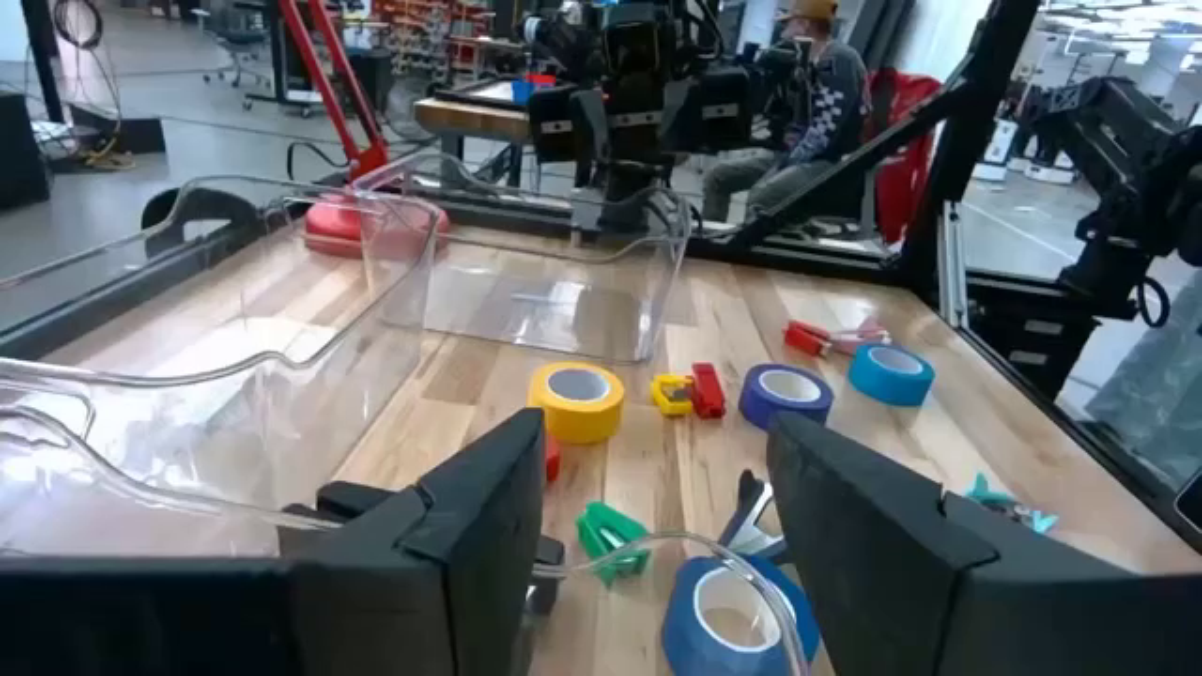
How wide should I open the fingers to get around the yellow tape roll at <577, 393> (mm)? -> The yellow tape roll at <577, 393> has a width of 55 mm.
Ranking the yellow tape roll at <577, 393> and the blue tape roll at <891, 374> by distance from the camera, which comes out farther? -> Measured from the camera, the farther of the yellow tape roll at <577, 393> and the blue tape roll at <891, 374> is the blue tape roll.
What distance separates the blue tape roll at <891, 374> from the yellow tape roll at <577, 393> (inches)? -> The yellow tape roll at <577, 393> lies at a distance from the blue tape roll at <891, 374> of about 9 in.
